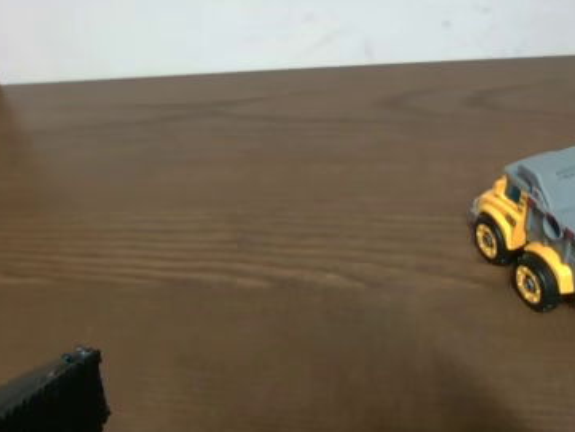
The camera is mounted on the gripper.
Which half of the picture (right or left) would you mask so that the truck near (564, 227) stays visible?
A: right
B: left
B: left
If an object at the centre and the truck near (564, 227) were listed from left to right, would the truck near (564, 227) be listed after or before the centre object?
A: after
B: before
A: after
